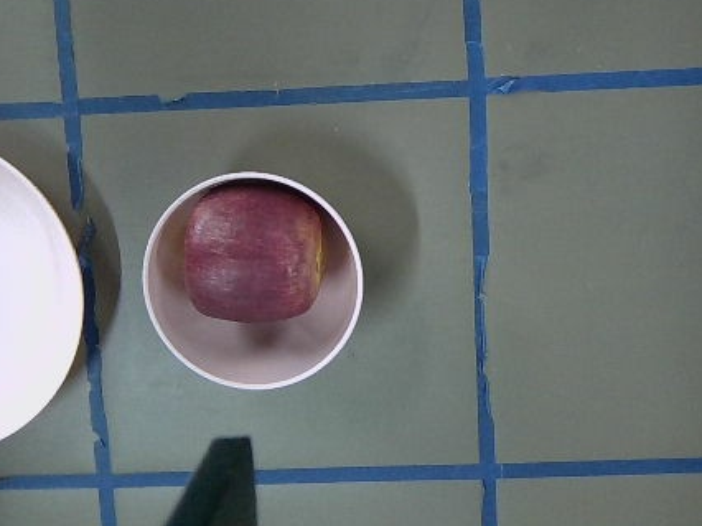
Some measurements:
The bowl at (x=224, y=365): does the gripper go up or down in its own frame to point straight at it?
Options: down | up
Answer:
down
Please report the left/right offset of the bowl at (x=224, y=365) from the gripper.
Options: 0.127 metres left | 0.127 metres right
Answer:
0.127 metres left
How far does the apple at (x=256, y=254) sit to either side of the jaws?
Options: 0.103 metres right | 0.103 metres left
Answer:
0.103 metres left
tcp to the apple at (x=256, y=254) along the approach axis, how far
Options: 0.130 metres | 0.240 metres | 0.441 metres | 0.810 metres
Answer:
0.240 metres
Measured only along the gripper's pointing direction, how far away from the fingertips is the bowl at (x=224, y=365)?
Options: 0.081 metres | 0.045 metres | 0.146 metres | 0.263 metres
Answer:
0.263 metres
